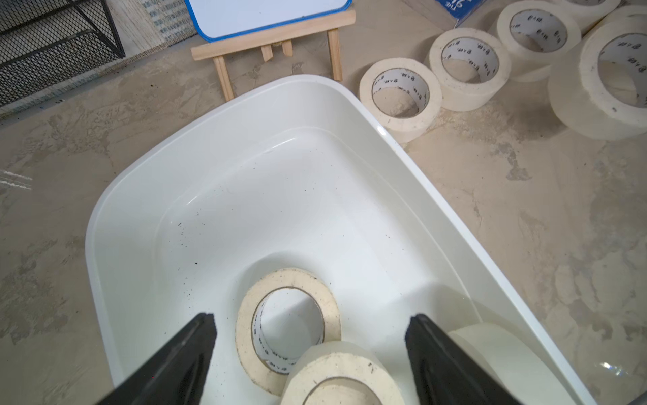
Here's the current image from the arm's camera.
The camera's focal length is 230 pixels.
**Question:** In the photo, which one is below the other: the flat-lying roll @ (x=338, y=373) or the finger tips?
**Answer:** the flat-lying roll @ (x=338, y=373)

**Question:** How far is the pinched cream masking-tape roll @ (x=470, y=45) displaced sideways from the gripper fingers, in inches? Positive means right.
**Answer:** 9.4

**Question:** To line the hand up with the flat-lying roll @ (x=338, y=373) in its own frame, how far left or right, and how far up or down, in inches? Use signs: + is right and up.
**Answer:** [0.8, -5.3]

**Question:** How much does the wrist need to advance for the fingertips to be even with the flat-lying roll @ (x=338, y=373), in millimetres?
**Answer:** 51

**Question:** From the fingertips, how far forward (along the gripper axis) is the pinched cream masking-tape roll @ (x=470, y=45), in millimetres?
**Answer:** 342

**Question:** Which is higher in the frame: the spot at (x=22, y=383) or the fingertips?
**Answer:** the fingertips

